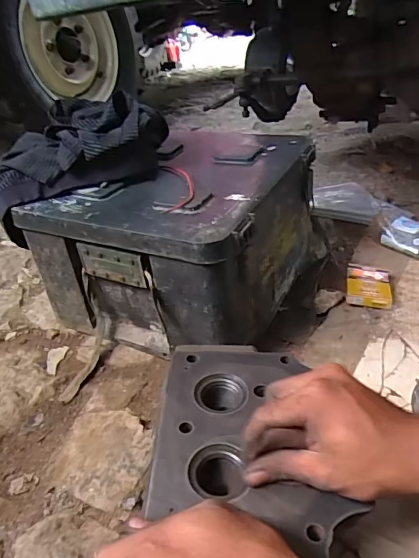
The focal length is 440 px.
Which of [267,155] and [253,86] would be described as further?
[253,86]

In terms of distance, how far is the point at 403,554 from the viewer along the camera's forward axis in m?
0.41

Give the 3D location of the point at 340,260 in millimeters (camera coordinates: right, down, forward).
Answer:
(257, -37, 862)

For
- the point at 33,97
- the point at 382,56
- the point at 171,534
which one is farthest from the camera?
the point at 33,97

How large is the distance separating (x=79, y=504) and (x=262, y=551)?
0.942ft

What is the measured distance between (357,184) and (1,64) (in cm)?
99.0

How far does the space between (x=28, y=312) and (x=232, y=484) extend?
587 millimetres

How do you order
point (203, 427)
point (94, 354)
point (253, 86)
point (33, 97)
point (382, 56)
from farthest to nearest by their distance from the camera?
point (33, 97) > point (253, 86) > point (382, 56) > point (94, 354) > point (203, 427)

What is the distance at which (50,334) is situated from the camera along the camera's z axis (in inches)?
29.63

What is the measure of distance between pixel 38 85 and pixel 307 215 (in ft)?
3.41

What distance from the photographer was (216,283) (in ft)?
1.79

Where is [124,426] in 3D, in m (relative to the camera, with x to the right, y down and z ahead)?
(-0.105, 0.183, 0.549)

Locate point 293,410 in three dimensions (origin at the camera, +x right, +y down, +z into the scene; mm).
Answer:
(61, 95, 319)

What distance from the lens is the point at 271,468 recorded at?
1.076ft

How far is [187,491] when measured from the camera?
1.103 ft

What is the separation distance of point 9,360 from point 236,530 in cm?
55.4

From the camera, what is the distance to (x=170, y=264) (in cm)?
54.6

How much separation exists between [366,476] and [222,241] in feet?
0.96

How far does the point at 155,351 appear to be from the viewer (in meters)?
0.68

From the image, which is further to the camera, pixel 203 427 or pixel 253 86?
pixel 253 86

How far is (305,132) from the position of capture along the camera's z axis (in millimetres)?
1776

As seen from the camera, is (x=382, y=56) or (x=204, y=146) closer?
(x=204, y=146)

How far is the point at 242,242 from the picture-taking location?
0.54 metres
